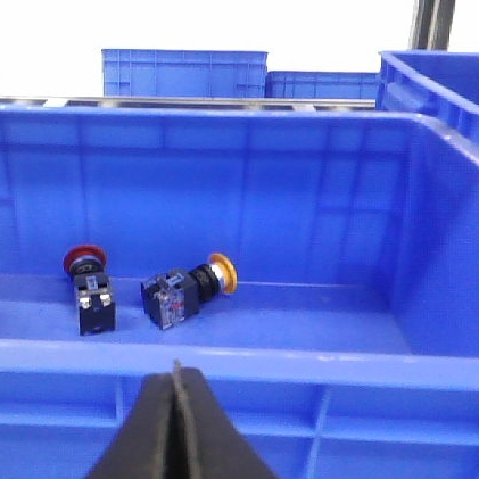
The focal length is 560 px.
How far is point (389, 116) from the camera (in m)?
0.452
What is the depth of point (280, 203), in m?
0.488
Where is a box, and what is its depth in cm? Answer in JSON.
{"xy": [473, 90], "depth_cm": 75.6}
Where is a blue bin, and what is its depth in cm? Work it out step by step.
Location: (134, 73)
Endpoints: (103, 72), (265, 74)
Span in the image = √((265 - 103)² + (74 - 72)²) = 162 px
Real span ≈ 41.9 cm
Depth = focal length × real span / span in the image = 560 × 41.9 / 162 = 144.8 cm
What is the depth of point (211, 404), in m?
0.096
